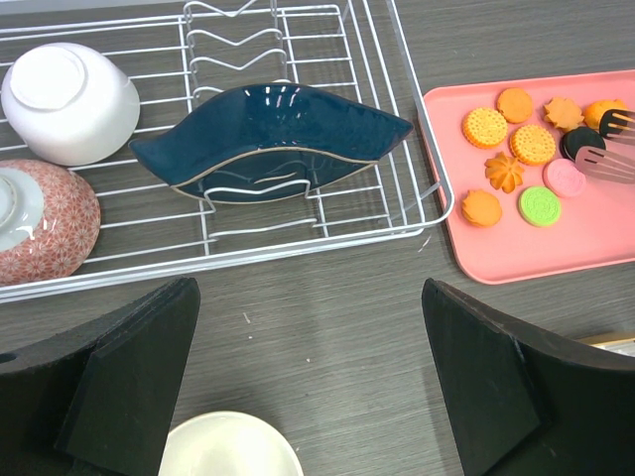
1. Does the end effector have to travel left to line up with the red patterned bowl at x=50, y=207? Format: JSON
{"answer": true}
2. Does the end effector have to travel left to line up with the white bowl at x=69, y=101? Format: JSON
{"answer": true}
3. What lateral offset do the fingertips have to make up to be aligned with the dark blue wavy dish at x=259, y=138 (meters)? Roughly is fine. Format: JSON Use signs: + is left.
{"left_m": 0.03}
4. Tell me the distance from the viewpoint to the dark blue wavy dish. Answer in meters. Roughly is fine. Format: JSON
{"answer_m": 0.25}
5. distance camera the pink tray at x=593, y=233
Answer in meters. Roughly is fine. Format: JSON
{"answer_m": 0.40}
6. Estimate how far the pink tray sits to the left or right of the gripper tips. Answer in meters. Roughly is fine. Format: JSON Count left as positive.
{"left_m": -0.29}
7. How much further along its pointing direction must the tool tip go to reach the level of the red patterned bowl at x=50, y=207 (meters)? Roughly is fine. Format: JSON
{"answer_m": 0.13}
